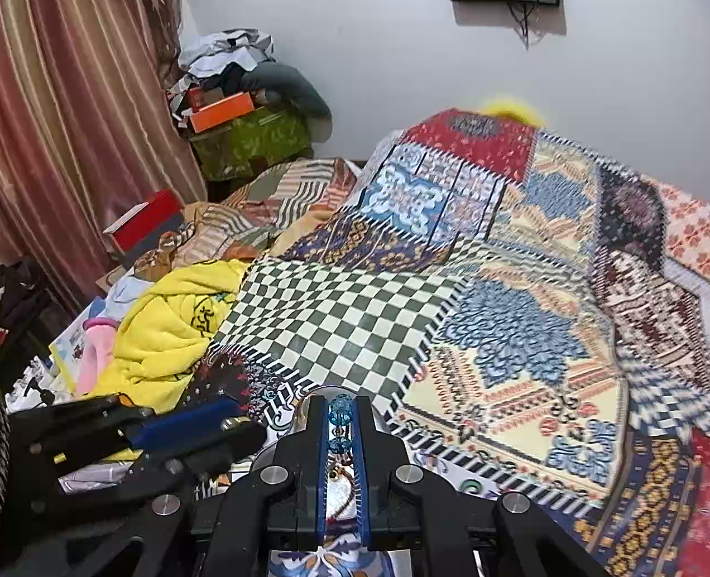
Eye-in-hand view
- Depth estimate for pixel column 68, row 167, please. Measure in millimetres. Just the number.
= 1157
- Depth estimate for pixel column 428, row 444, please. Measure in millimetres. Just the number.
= 222
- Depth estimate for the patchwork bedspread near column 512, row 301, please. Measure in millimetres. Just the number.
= 299
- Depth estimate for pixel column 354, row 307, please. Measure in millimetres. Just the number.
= 304
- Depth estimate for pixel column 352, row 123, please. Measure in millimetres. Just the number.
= 1558
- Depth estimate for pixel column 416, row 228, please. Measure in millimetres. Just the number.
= 508
